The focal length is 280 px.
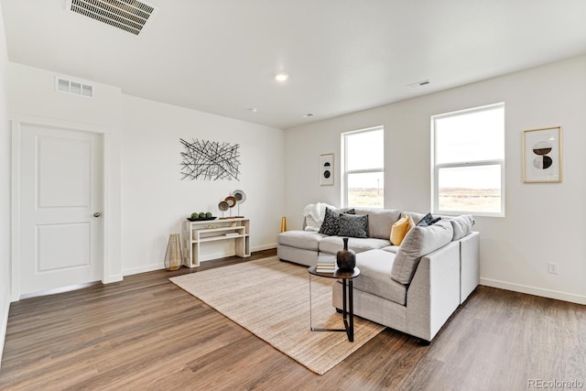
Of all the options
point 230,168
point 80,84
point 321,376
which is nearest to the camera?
point 321,376

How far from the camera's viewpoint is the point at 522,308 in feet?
9.20

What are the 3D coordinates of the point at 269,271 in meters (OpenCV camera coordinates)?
(-0.34, 1.12, 4.10)

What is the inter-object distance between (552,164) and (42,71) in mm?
5773

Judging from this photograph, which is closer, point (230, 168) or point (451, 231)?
point (451, 231)

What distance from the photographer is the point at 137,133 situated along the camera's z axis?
13.5 ft

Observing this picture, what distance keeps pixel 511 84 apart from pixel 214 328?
13.8 feet

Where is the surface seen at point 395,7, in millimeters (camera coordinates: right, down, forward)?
(779, -1432, 2131)

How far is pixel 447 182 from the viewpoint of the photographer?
12.8 ft

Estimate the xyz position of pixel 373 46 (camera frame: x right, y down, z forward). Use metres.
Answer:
(0.77, -1.44, 2.69)

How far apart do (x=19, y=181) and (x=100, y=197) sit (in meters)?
0.78

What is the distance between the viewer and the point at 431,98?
156 inches

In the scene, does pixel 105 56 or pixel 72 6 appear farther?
pixel 105 56

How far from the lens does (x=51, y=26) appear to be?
7.74ft

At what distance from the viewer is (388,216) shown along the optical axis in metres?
4.11

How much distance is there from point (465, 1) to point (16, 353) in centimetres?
421

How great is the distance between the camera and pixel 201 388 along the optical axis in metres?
1.69

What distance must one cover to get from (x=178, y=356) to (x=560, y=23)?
4.03 meters

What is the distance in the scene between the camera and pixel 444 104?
3.84 meters

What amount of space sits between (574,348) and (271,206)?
4711 millimetres

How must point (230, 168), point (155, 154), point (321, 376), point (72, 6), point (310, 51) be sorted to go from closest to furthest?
point (321, 376)
point (72, 6)
point (310, 51)
point (155, 154)
point (230, 168)

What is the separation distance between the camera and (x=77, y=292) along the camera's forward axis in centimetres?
330
